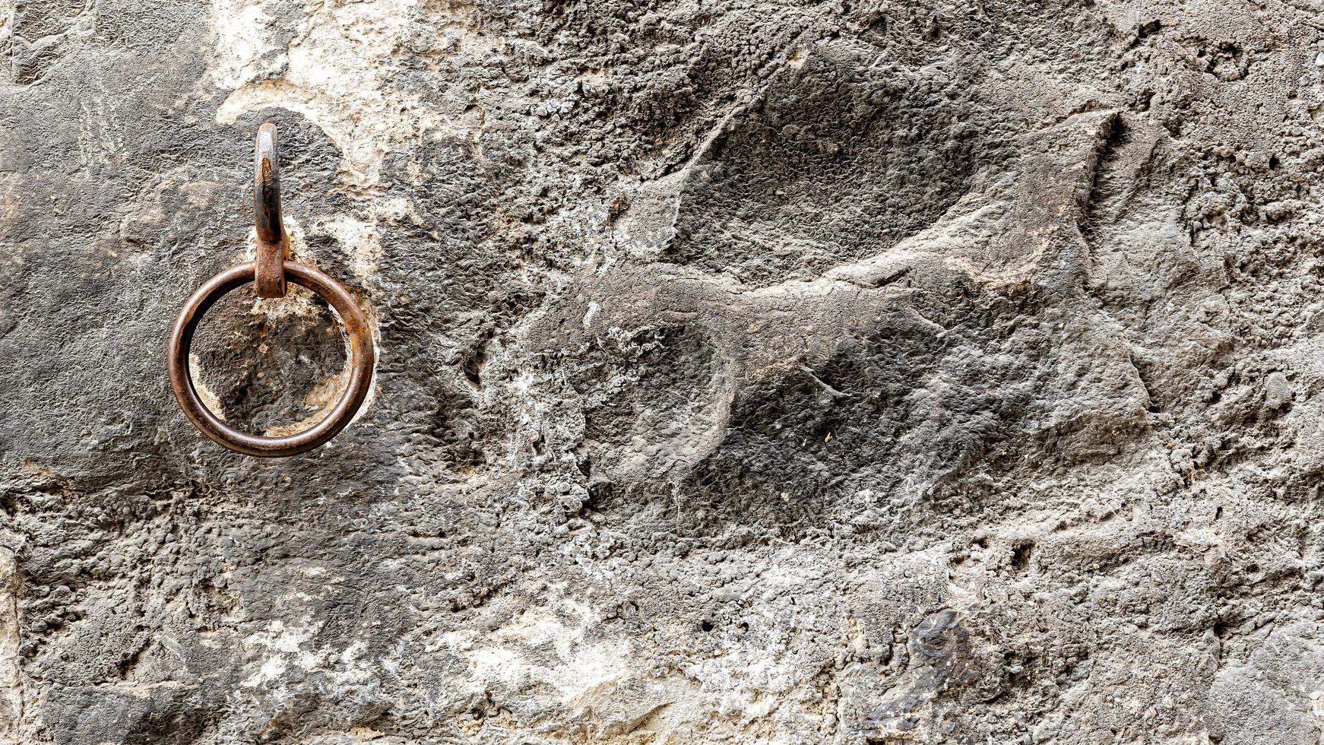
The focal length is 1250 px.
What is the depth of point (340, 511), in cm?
80.7
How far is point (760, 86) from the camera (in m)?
0.81
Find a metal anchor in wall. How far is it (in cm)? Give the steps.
Location: (270, 287)
Endpoints: (267, 123), (273, 457)
Apparent size = √((273 - 267)² + (457 - 123)²) = 334 px
Actual size ≈ 19.5 cm
Distance = focal length · actual size / apparent size = 1250 · 19.5 / 334 = 73.0 cm
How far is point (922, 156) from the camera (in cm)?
81.0
